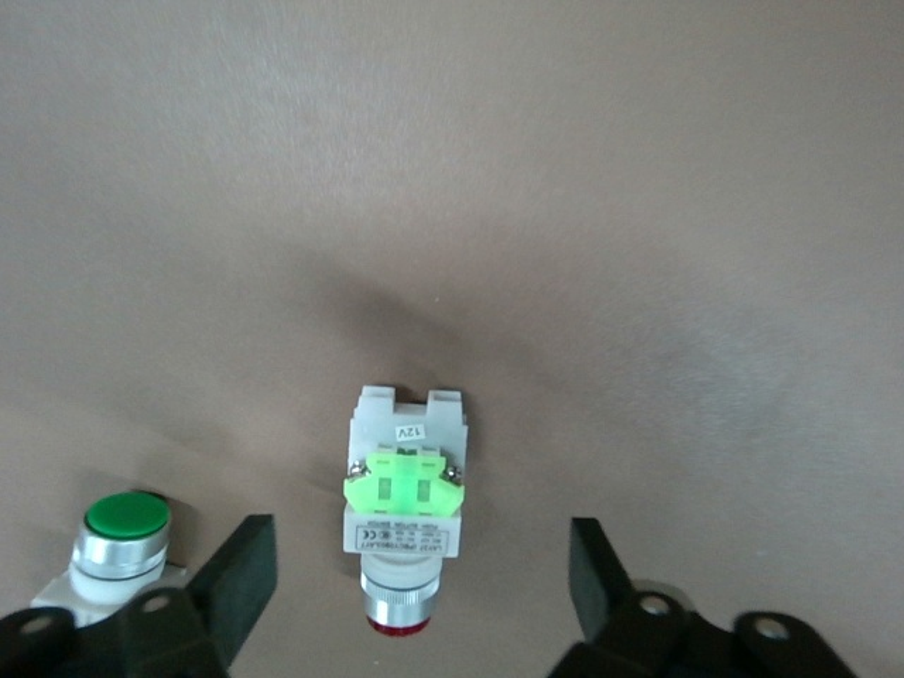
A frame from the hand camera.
alignment offset from the gripper's centerline to the red button near (404, 506) = 6 millimeters left, 11 millimeters up
gripper advance to level with the red button near (404, 506) = 9 millimeters
